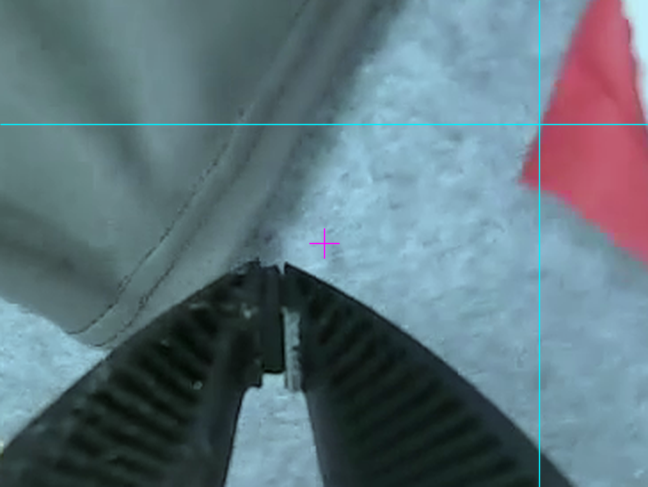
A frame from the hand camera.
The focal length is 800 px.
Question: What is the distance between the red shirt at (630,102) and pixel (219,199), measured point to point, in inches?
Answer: Around 3.9 inches, point to point.

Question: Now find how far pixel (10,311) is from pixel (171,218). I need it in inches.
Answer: Best guess: 2.2 inches.

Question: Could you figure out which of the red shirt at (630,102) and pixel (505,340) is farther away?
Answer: Pixel (505,340) is the farther one.

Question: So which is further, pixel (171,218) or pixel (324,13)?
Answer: Pixel (171,218), I'd say.

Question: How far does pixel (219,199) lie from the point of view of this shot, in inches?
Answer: Approximately 8.0 inches.

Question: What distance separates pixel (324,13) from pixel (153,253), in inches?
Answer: That's roughly 3.1 inches.

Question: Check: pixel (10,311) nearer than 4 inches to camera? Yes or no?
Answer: No

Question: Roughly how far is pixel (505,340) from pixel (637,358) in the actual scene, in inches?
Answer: It's about 1.5 inches.

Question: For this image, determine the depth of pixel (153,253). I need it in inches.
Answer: I'd say 8.4 inches.

